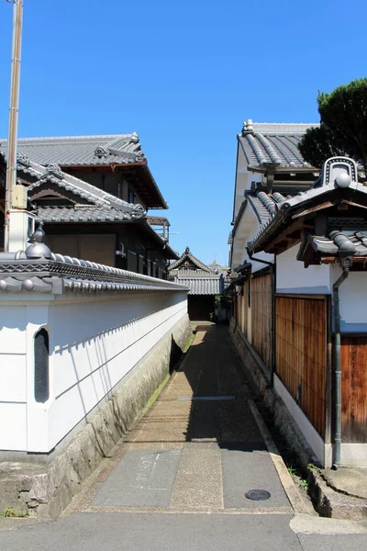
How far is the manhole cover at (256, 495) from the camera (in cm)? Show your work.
Edges: (244, 495), (270, 495)
True size ≈ 36.1 cm
Size in pixels = 270 - 244 = 26 px
Focal length ≈ 420 px
Distance = focal length × true size / size in pixels = 420 × 36.1 / 26 = 583.2 cm
